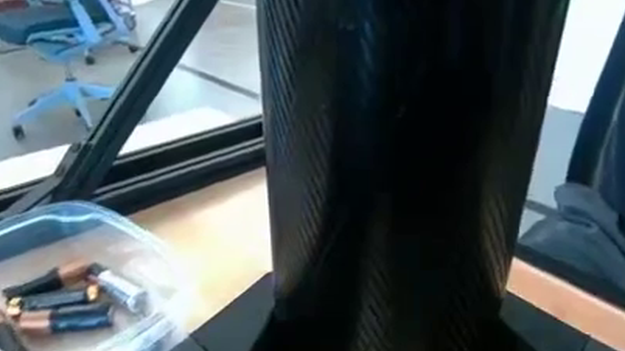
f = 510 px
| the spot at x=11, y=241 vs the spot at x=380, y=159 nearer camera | The spot at x=380, y=159. |
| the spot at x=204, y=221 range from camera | 381 mm. |
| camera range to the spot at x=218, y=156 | 435 mm. |
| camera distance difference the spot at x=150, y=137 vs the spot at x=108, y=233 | 135 mm. |
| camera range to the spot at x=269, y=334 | 79 mm. |
